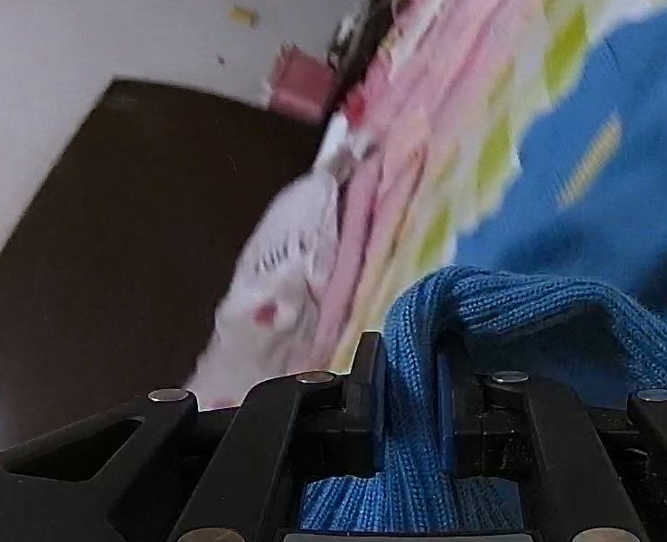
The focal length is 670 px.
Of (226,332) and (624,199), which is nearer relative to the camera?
(624,199)

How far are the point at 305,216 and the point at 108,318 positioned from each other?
1.607 feet

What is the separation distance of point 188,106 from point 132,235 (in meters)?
0.42

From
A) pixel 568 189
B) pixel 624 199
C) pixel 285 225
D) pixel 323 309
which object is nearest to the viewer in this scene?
pixel 624 199

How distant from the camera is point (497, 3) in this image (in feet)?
2.29

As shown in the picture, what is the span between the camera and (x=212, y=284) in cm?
134.2

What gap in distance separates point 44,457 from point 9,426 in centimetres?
118.9

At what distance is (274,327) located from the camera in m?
0.90

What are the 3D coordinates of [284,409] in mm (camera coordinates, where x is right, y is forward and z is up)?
(-7, 89, -19)

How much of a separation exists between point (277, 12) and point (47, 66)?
2.727 ft

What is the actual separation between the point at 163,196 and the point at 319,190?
54.3cm

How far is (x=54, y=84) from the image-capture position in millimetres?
1659

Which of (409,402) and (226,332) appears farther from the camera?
(226,332)

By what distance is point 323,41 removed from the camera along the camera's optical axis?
2.17m

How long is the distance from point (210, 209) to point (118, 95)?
0.45 m

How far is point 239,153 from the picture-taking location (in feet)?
5.12

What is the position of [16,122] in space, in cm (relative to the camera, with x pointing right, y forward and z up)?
(-81.1, 155.0, 34.8)

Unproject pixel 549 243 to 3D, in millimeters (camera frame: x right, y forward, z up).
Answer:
(95, 286, 11)

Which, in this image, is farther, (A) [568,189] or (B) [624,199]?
(A) [568,189]

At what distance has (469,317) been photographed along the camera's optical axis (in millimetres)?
121

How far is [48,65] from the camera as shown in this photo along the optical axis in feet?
5.54

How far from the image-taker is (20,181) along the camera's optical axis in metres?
1.47

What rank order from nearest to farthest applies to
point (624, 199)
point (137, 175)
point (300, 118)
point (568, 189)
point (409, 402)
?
point (409, 402), point (624, 199), point (568, 189), point (137, 175), point (300, 118)
